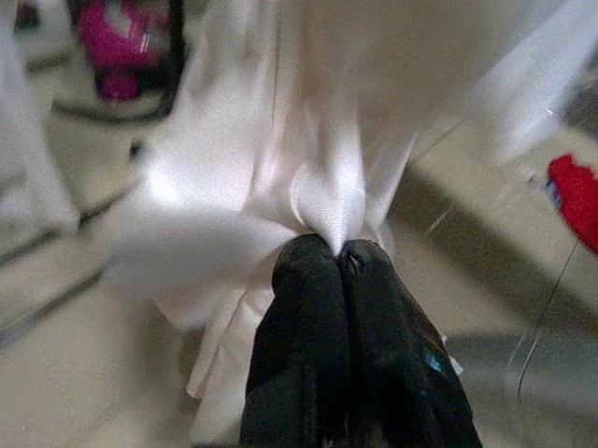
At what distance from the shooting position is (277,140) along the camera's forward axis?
124 millimetres

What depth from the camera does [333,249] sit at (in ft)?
0.28

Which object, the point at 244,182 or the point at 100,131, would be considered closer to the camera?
the point at 244,182

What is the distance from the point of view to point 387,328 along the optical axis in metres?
0.06

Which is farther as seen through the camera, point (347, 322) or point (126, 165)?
point (126, 165)

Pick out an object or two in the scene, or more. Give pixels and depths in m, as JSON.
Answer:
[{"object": "white shirt", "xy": [279, 158], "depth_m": 0.121}]

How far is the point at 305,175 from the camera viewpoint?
4.08 inches

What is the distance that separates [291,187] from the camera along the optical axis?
102 mm

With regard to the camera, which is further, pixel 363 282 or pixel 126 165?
pixel 126 165

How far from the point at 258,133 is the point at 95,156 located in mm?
866

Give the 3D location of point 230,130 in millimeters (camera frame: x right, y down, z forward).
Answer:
(-24, -33, 128)

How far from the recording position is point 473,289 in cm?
95.1

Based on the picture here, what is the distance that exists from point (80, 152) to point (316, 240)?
3.042 feet

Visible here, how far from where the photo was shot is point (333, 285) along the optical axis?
0.233ft

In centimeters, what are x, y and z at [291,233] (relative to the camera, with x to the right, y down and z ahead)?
(-0.3, 0.2, 9.7)

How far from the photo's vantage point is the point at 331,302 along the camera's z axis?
0.220 feet

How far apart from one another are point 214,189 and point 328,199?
0.153 feet

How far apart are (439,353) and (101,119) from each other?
101.4 cm
